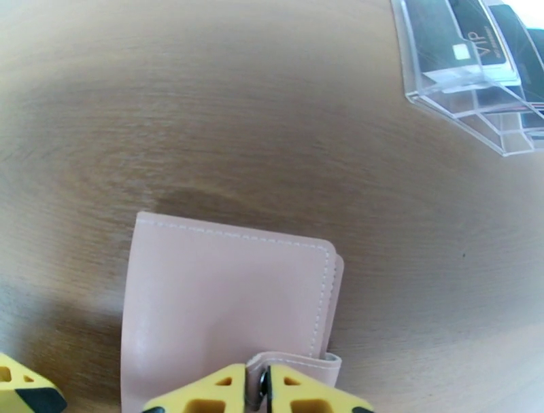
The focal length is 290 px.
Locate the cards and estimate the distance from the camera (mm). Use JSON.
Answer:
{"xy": [463, 47], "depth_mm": 97}

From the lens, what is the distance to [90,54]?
0.102 m

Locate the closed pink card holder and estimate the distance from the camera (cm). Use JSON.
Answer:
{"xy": [224, 299], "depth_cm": 9.3}

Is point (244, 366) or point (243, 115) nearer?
point (244, 366)

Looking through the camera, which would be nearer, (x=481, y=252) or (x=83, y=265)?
(x=83, y=265)

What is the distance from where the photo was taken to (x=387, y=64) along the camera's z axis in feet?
0.412

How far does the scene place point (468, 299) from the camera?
12.7cm

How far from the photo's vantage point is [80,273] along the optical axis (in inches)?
3.91

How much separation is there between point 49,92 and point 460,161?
8.84 inches

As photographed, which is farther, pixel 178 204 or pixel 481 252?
pixel 481 252

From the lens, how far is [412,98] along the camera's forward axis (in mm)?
126

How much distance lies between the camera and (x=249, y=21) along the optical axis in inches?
4.51

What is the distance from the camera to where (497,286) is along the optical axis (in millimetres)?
133

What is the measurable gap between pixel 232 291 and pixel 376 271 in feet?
0.211

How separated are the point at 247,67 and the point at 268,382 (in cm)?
12.5

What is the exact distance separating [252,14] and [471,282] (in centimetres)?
18.7

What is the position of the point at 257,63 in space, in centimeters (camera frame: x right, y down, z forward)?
(-0.5, -7.3, 11.4)

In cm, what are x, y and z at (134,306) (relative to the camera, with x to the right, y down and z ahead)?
(-4.6, 2.8, 8.8)

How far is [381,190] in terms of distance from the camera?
120 millimetres
